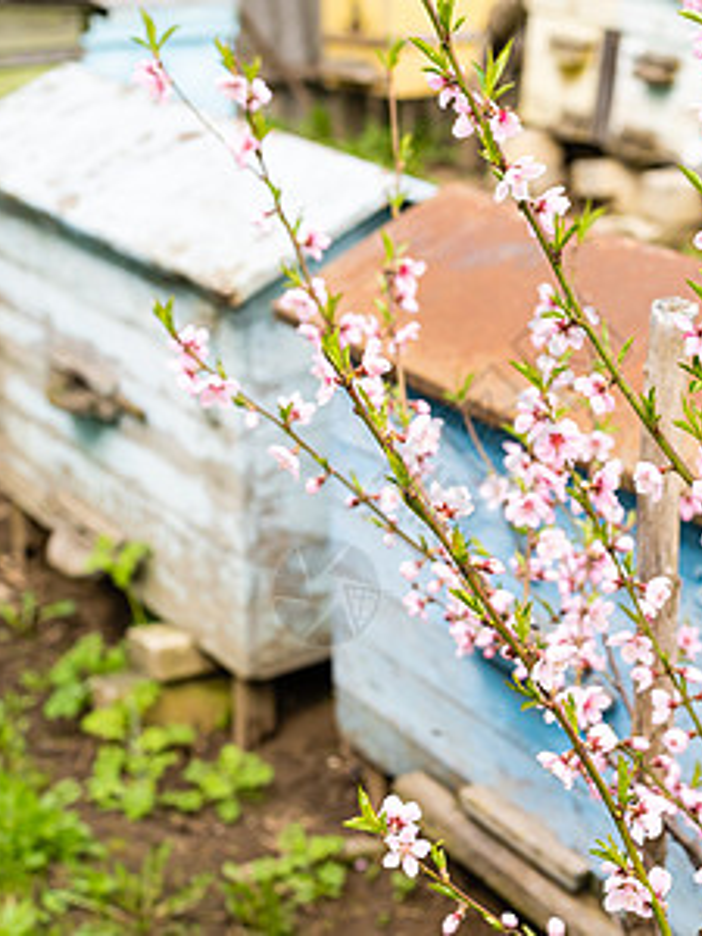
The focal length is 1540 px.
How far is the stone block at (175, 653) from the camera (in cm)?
497.5
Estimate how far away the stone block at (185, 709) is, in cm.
517.2
